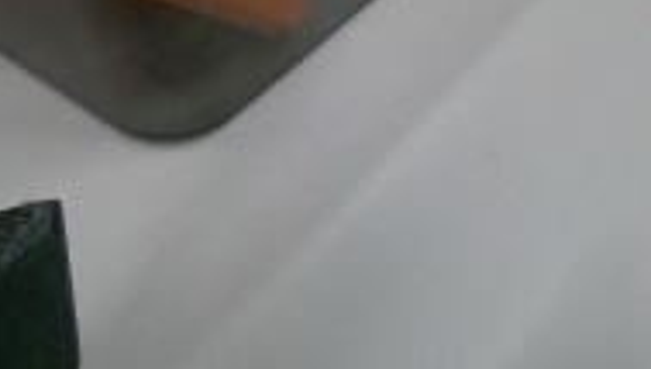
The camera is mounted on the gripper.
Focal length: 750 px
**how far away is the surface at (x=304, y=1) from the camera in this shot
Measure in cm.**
about 20 cm

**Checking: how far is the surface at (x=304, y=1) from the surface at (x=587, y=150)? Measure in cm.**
about 9 cm

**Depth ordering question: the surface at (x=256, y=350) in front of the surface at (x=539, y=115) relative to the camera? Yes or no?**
yes

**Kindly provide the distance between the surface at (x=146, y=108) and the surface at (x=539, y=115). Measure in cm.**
about 10 cm

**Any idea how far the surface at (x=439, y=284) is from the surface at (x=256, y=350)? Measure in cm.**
about 4 cm

